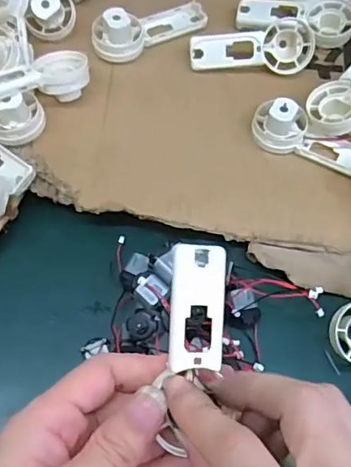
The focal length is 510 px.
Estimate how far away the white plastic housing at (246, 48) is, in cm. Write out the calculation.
Endpoints: (191, 67), (315, 42)
Real size ≈ 9.8 cm
Size in the image = √((315 − 191)² + (67 − 42)²) = 126 px
Depth = focal length × real size / size in the image = 510 × 9.8 / 126 = 39.7 cm
